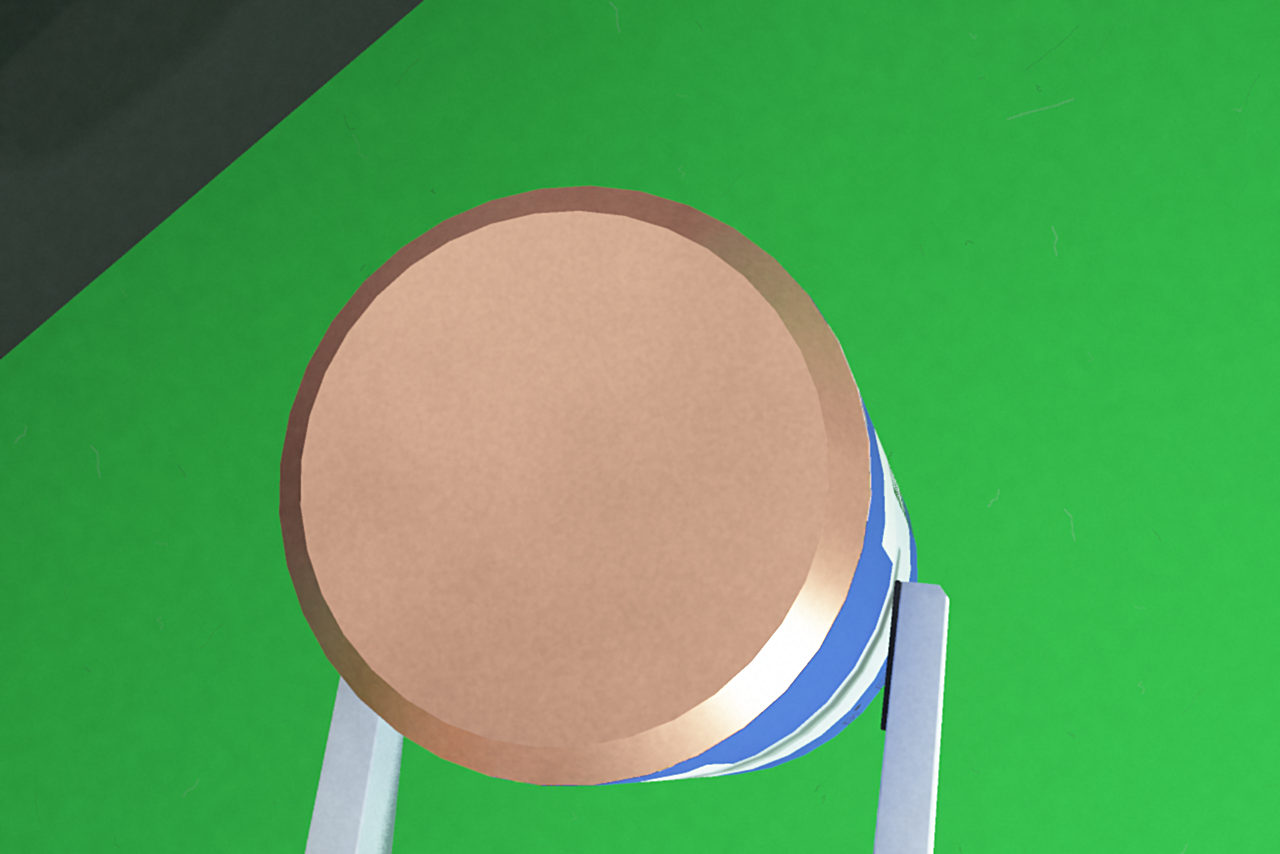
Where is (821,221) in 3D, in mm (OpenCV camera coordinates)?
(47, -54, 509)

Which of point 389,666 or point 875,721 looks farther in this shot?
point 875,721

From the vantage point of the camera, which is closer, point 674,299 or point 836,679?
point 674,299

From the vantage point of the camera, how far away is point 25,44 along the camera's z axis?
1.213 ft

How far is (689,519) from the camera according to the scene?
0.205 m

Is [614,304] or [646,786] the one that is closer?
[614,304]

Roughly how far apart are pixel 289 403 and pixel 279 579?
4.5 centimetres

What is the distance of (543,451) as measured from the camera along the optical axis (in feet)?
0.688

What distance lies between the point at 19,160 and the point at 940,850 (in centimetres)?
27.7

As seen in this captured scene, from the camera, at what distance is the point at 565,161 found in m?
0.510

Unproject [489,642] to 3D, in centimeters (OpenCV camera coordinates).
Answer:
(-1.6, 2.3, 20.7)

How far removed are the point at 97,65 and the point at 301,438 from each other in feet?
0.699

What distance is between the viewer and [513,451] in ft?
0.690

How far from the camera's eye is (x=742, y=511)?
205 mm

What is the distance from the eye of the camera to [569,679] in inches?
8.07

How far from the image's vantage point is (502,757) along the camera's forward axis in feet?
0.678

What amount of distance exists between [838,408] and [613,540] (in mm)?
28
